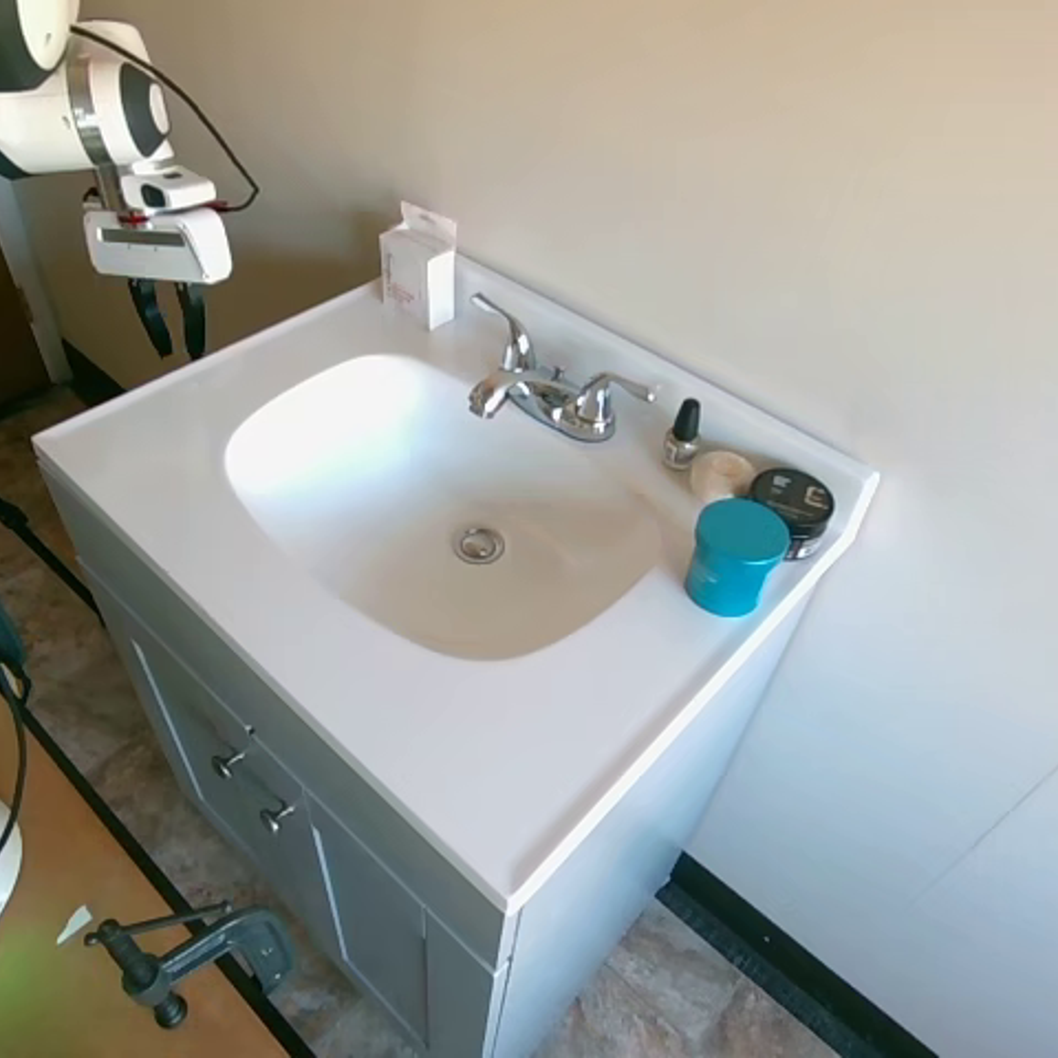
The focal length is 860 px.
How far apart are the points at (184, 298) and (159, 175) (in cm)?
13.1
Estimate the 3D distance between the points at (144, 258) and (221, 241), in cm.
10.3
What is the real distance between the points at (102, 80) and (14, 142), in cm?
10.0
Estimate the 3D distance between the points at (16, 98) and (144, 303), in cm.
26.8
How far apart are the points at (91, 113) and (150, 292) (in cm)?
24.7
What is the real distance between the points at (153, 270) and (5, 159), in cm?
19.0
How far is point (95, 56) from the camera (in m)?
0.81
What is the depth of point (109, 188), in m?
0.92
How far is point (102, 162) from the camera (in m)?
0.84
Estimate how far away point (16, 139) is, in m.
0.80
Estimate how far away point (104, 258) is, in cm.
101.1
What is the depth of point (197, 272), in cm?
94.1
